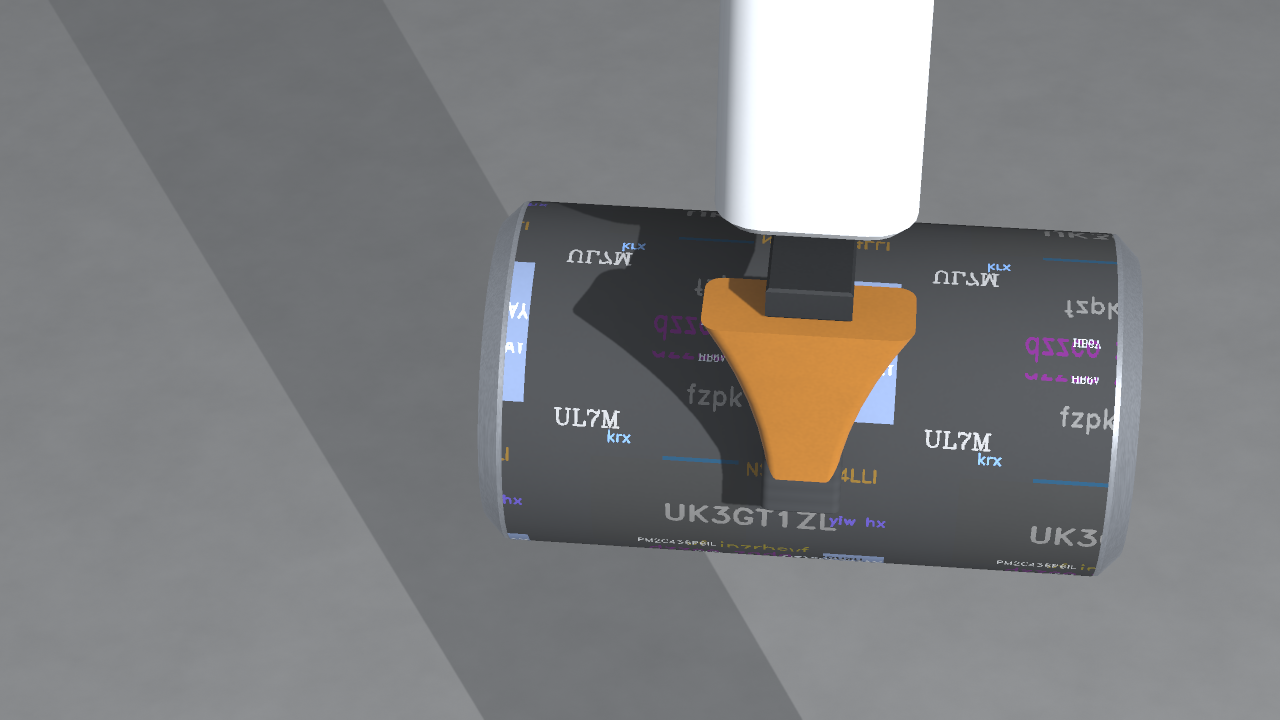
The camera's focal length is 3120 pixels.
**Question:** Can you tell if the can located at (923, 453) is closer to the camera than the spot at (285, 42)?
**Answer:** yep

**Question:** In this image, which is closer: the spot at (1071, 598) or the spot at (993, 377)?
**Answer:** the spot at (993, 377)

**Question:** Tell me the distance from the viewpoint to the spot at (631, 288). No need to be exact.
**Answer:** 0.6 m

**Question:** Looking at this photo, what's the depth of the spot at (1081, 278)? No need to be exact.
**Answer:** 0.6 m

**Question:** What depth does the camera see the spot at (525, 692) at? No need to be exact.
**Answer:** 2.3 m

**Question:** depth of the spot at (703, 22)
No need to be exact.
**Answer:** 3.1 m

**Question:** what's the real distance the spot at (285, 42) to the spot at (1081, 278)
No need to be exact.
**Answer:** 2.6 m

